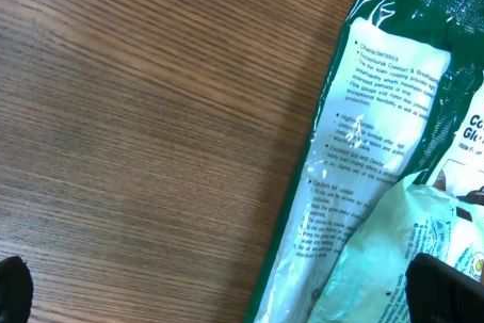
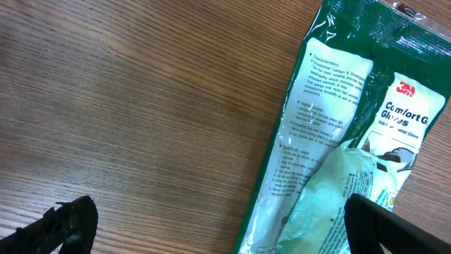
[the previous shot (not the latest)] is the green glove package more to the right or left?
right
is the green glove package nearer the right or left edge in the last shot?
right
